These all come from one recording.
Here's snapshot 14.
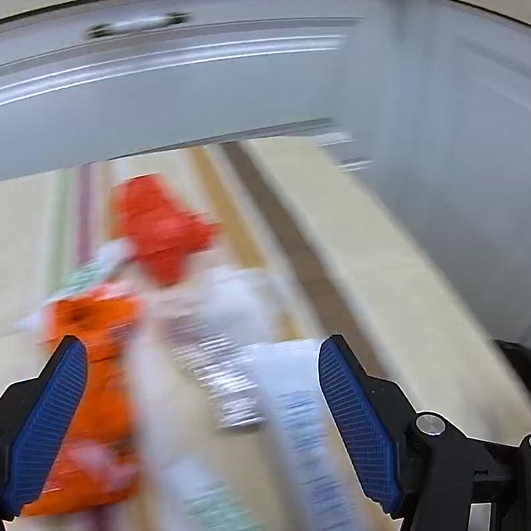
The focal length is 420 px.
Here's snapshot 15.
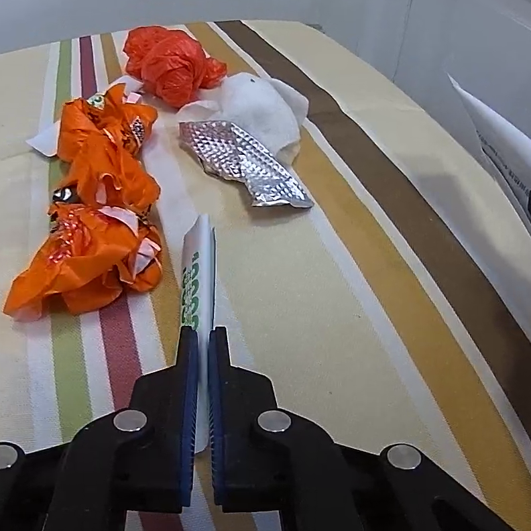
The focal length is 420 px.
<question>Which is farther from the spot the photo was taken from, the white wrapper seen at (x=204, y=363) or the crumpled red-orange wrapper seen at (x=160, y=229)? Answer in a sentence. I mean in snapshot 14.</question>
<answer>I think the crumpled red-orange wrapper.</answer>
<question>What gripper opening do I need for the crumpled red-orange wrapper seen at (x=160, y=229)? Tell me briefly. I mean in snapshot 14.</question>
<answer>Probably around 4.8 centimetres.</answer>
